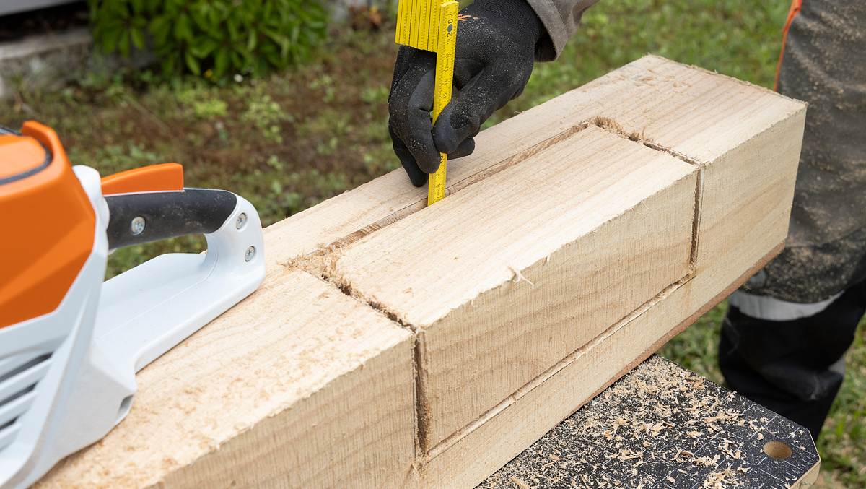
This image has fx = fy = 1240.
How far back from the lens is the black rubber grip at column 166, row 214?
around 111.1 centimetres

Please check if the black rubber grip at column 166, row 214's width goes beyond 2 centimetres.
yep

